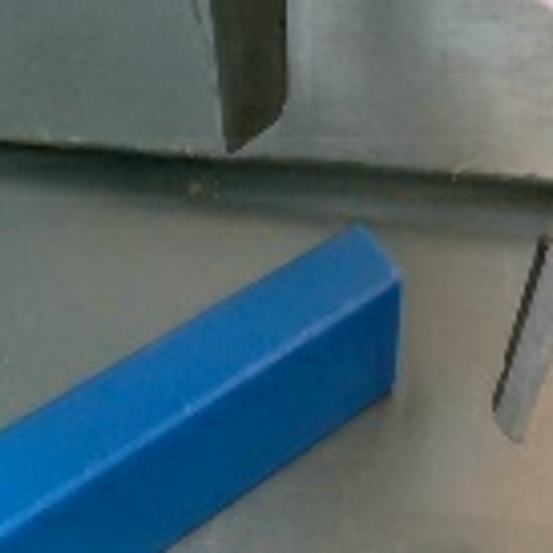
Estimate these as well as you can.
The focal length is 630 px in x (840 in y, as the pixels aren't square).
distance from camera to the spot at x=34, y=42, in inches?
9.5in.
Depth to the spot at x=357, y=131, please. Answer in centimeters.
21.6cm.
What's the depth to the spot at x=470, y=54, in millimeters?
210mm.
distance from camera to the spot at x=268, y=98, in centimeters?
16.5cm.
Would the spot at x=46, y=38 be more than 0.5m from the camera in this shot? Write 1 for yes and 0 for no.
0
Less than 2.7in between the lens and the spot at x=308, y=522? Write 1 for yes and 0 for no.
0
